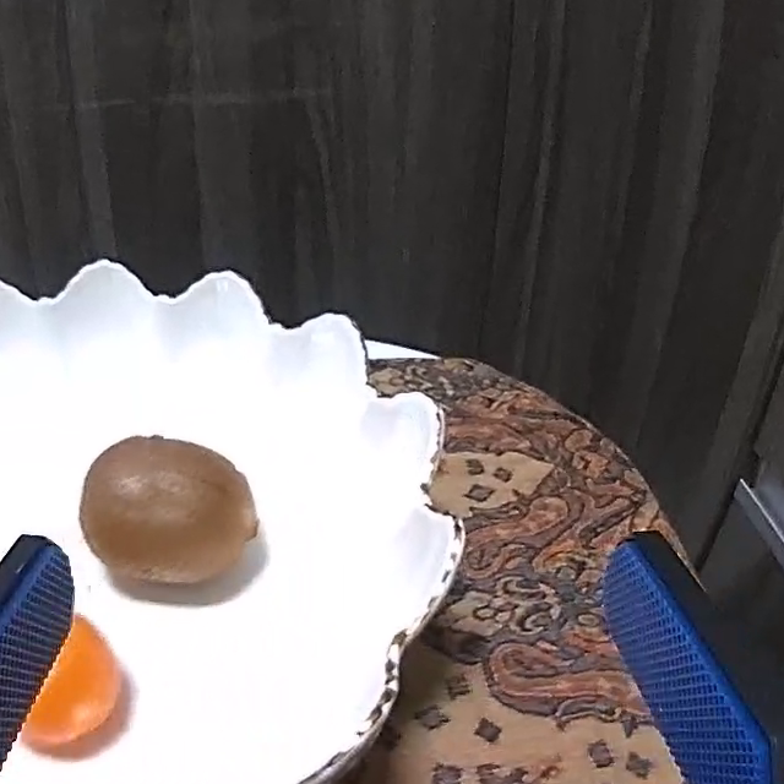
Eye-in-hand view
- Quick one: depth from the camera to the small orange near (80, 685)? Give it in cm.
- Its depth is about 19.6 cm.
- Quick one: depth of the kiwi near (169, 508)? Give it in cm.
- Its depth is about 24.5 cm.
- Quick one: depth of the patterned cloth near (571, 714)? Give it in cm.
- Its depth is about 22.2 cm.
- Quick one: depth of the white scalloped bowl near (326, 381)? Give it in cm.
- Its depth is about 30.4 cm.
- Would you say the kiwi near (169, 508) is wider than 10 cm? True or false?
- false
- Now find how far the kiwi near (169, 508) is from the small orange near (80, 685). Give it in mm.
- Roughly 69 mm.
